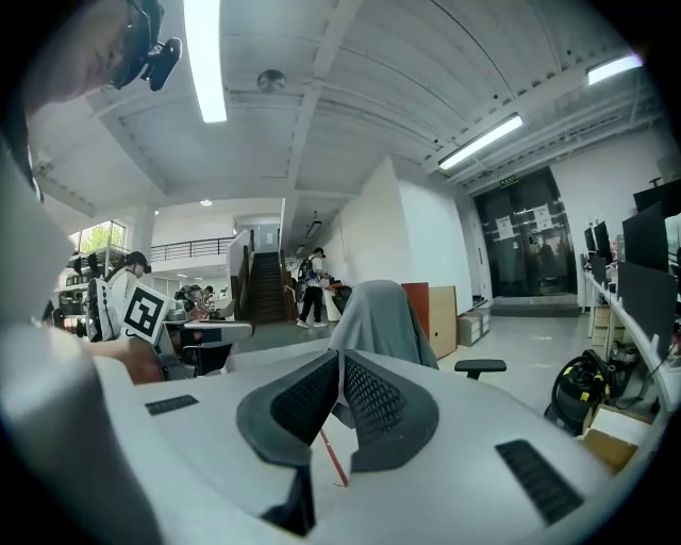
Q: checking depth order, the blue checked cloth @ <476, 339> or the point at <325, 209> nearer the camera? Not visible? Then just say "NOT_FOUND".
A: NOT_FOUND
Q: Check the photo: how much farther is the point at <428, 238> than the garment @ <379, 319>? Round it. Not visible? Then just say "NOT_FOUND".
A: 153 cm
